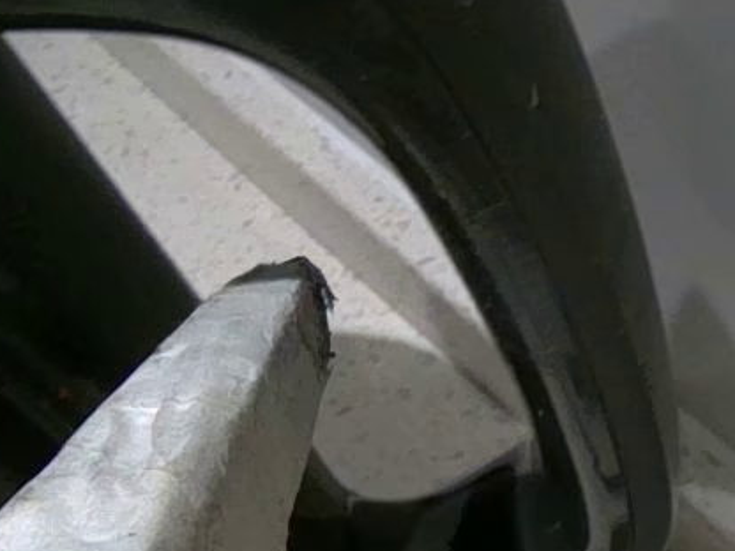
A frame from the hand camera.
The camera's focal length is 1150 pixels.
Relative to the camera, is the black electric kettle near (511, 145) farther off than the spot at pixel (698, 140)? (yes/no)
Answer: No.
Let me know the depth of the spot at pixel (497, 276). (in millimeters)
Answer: 112 mm.
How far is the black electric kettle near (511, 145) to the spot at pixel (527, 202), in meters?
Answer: 0.007 m.
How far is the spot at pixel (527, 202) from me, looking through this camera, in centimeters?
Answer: 10.3 cm.
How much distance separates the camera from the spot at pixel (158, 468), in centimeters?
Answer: 10.4 cm.
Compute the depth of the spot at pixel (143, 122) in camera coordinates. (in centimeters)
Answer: 40.9 cm.
